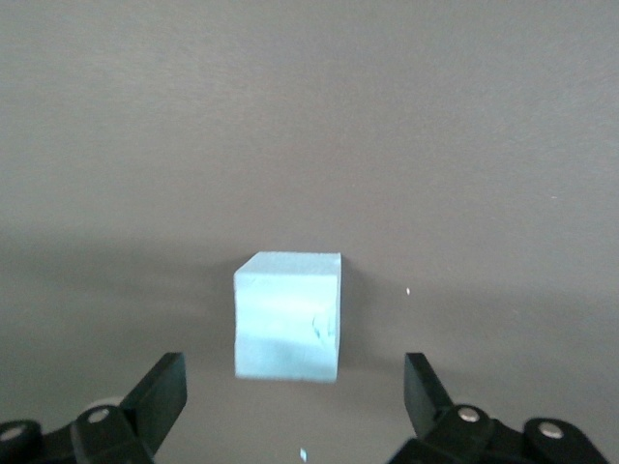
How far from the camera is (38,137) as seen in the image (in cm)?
26.3

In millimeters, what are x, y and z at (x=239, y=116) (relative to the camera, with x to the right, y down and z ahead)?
(-49, -79, 251)

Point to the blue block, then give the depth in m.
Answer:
(286, 317), 0.199 m

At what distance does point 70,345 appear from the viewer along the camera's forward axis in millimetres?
284

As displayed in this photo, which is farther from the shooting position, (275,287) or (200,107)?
(200,107)

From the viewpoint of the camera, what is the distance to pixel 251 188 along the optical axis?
0.257m

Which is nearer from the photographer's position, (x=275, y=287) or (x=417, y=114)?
(x=275, y=287)

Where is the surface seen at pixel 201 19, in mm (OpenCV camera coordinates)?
(-73, -141, 244)

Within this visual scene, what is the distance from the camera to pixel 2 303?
0.929 feet

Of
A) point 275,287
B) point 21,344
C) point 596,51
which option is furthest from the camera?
point 21,344

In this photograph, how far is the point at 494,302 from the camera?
0.256 m

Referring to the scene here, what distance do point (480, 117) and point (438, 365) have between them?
0.172 metres

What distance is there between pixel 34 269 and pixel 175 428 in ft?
0.530

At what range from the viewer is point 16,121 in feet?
0.862

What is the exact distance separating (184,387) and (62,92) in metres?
0.228

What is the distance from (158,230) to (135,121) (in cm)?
7.7

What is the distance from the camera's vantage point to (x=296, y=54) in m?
0.243

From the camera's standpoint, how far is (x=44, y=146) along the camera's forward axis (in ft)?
0.866
